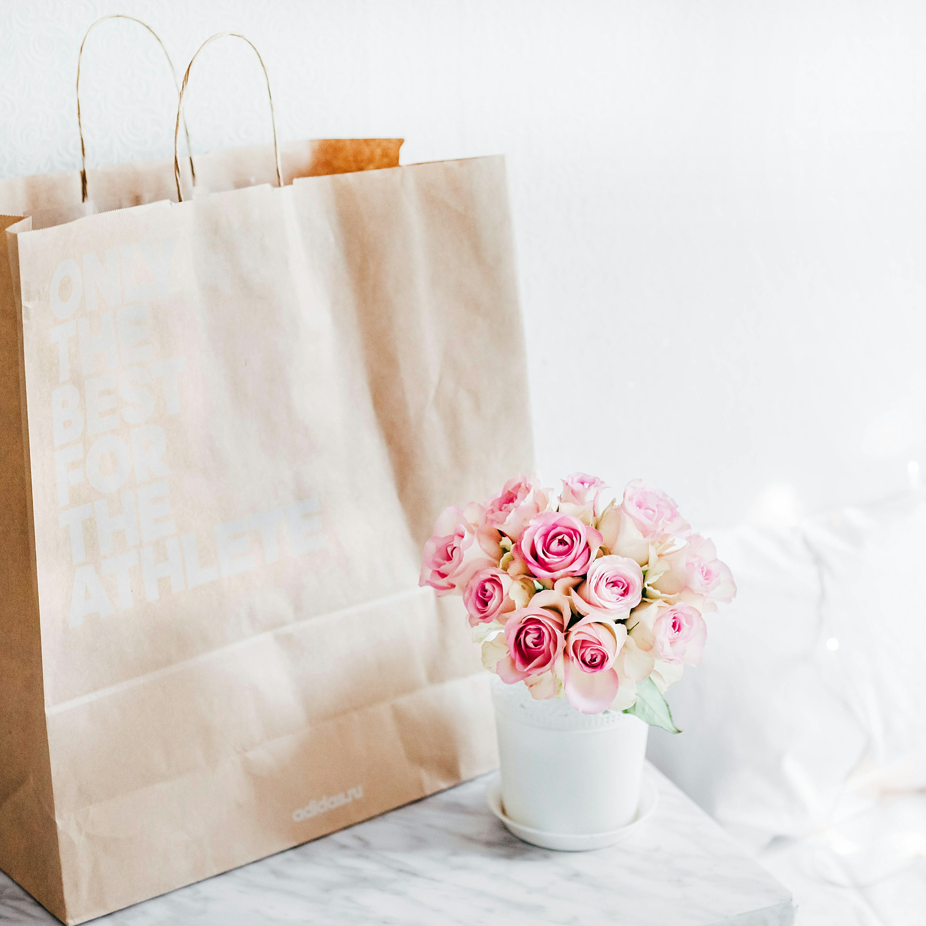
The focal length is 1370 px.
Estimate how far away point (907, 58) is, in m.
1.497
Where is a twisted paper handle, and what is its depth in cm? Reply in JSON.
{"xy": [79, 98], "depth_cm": 110.9}
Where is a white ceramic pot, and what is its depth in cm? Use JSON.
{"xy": [568, 764], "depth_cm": 106.7}
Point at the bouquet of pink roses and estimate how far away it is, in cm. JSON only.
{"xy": [581, 590], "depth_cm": 100.5}
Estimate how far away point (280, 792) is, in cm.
107.1
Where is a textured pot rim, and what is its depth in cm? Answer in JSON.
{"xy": [551, 710], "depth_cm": 105.7}
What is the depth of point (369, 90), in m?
1.239
